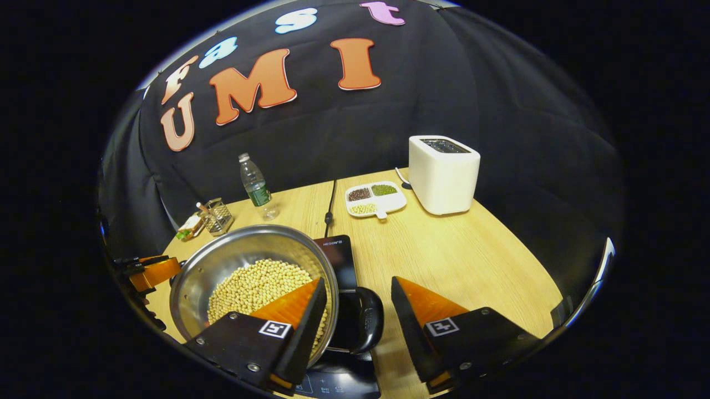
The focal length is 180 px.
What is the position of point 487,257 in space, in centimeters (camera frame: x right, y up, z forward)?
(24.1, -11.1, 24.3)

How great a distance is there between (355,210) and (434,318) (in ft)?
1.181

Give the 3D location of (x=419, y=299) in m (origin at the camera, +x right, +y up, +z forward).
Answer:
(0.045, -0.076, 0.102)

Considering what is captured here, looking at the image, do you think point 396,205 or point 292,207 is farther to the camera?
point 292,207

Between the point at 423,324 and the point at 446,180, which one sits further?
the point at 446,180

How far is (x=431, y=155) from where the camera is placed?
303 millimetres

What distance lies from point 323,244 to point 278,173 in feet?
1.640

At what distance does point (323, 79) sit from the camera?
1.526 feet

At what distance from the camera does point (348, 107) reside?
0.545 metres

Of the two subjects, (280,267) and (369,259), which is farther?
(369,259)

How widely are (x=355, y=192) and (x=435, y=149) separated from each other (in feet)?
0.854

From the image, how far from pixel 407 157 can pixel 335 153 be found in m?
0.300

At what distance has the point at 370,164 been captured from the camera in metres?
0.697

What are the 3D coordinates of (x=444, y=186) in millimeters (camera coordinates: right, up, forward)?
(177, 39, 319)

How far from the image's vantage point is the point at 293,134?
578 millimetres

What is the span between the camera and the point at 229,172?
2.031ft

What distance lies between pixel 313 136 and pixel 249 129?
261 mm

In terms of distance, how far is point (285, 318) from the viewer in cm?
7.9

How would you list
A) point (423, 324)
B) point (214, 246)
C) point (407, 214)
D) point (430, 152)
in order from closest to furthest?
point (423, 324), point (214, 246), point (430, 152), point (407, 214)

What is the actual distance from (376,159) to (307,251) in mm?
569

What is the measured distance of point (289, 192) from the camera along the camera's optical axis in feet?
2.025

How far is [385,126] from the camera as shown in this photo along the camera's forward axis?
60.6 cm

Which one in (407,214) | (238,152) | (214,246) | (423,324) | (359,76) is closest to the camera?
(423,324)
